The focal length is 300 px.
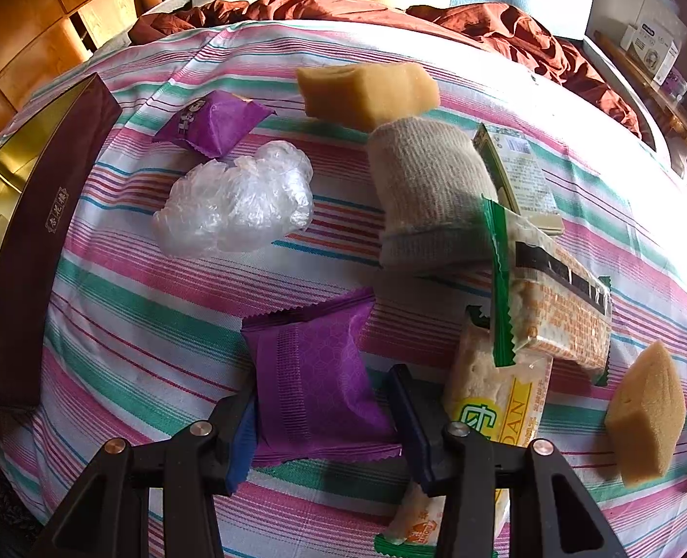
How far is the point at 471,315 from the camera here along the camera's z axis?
11.3cm

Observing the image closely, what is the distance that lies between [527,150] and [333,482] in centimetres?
19.3

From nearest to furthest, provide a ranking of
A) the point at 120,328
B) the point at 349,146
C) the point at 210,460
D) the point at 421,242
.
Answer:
the point at 210,460
the point at 421,242
the point at 120,328
the point at 349,146

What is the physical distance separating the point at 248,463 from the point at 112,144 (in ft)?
0.914

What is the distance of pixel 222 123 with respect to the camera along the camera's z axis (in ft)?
0.447

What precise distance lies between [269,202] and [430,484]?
110 millimetres

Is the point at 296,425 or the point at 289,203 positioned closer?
the point at 296,425

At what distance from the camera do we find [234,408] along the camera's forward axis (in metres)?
0.083

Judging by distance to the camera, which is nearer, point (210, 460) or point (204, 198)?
point (210, 460)

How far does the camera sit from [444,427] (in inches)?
3.02

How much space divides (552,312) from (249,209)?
120 millimetres

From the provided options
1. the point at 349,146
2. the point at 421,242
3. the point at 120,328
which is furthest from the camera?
the point at 349,146

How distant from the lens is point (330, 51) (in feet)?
0.742

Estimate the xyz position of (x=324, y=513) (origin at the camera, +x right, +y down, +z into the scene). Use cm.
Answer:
(-0.7, 10.8, 10.7)

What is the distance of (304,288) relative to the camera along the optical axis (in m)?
0.146

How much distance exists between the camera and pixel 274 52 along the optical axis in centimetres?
22.4

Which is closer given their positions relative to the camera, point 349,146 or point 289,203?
point 289,203

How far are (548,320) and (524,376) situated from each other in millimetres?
27

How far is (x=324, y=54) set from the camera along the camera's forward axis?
8.80 inches

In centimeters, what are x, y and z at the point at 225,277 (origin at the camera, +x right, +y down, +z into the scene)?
(-6.2, -0.1, 14.8)

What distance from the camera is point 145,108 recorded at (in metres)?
0.209

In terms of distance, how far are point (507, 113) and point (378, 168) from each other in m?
0.176

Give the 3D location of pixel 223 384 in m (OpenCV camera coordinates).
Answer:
(-0.057, 0.050, 0.129)
